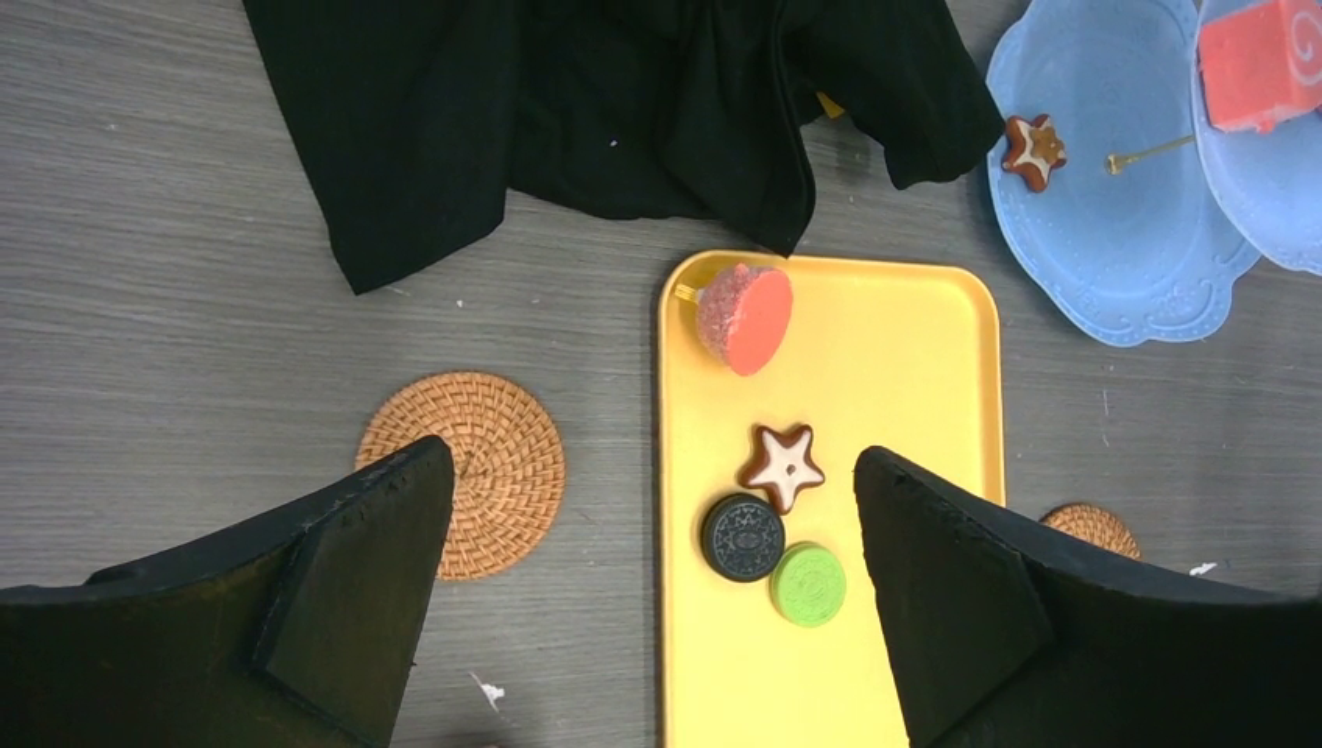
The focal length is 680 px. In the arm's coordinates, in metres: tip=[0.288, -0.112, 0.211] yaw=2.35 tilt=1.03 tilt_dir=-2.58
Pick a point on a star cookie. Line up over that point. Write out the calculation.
Star cookie: pixel (783, 471)
Where the gripper would land: (525, 457)
Gap right in the picture ≈ 0.136 m
Gap up in the picture ≈ -0.008 m
Picture right, in the arm's axes = (cos(yaw), sin(yaw)) = (cos(2.35), sin(2.35)) = (-0.703, 0.711)
Picture up, in the arm's axes = (-sin(yaw), cos(yaw)) = (-0.711, -0.703)
Move = gap right × picture right + gap up × picture up = 0.136 × (-0.703, 0.711) + (-0.008) × (-0.711, -0.703) = (-0.090, 0.102) m
Goal = tip + move = (0.288, -0.112) + (-0.090, 0.102) = (0.198, -0.010) m
Distance to move = √((-0.090)² + 0.102²) = 0.136 m
Already lined up (within 0.02 m)? 0.136 ≥ 0.02, so no
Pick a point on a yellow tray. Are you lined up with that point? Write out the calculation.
Yellow tray: pixel (883, 370)
Where the gripper would land: (525, 457)
Gap right in the picture ≈ 0.207 m
Gap up in the picture ≈ 0.051 m
Picture right, in the arm's axes = (cos(yaw), sin(yaw)) = (cos(2.35), sin(2.35)) = (-0.703, 0.711)
Picture up, in the arm's axes = (-sin(yaw), cos(yaw)) = (-0.711, -0.703)
Move = gap right × picture right + gap up × picture up = 0.207 × (-0.703, 0.711) + 0.051 × (-0.711, -0.703) = (-0.182, 0.111) m
Goal = tip + move = (0.288, -0.112) + (-0.182, 0.111) = (0.106, -0.001) m
Distance to move = √((-0.182)² + 0.111²) = 0.213 m
Lined up (within 0.02 m)? 0.213 ≥ 0.02, so no
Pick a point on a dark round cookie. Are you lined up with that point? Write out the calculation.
Dark round cookie: pixel (741, 522)
Where the gripper would land: (525, 457)
Gap right in the picture ≈ 0.111 m
Gap up in the picture ≈ -0.033 m
Picture right, in the arm's axes = (cos(yaw), sin(yaw)) = (cos(2.35), sin(2.35)) = (-0.703, 0.711)
Picture up, in the arm's axes = (-sin(yaw), cos(yaw)) = (-0.711, -0.703)
Move = gap right × picture right + gap up × picture up = 0.111 × (-0.703, 0.711) + (-0.033) × (-0.711, -0.703) = (-0.055, 0.102) m
Goal = tip + move = (0.288, -0.112) + (-0.055, 0.102) = (0.233, -0.010) m
Distance to move = √((-0.055)² + 0.102²) = 0.116 m
Lined up (within 0.02 m)? 0.116 ≥ 0.02, so no
